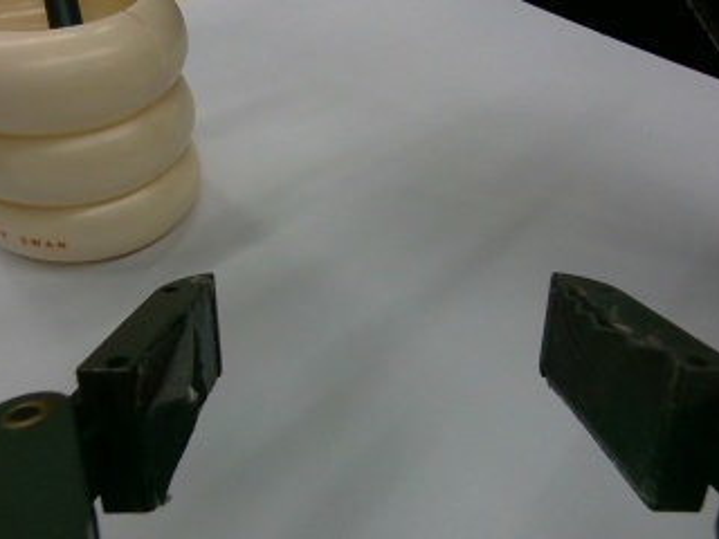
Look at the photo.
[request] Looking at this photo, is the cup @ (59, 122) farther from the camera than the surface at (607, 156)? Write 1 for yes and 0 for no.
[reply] 0
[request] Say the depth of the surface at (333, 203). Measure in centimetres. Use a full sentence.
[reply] The surface at (333, 203) appears at a camera distance of 26.8 centimeters.
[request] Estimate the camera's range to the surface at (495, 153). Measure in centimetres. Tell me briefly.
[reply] The surface at (495, 153) sits 33.0 centimeters from the camera.
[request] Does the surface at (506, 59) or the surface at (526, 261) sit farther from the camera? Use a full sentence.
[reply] Of the surface at (506, 59) and the surface at (526, 261), the one with the larger depth is the surface at (506, 59).
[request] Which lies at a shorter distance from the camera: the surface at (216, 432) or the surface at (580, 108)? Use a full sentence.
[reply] Of the surface at (216, 432) and the surface at (580, 108), the camera is closer to the surface at (216, 432).
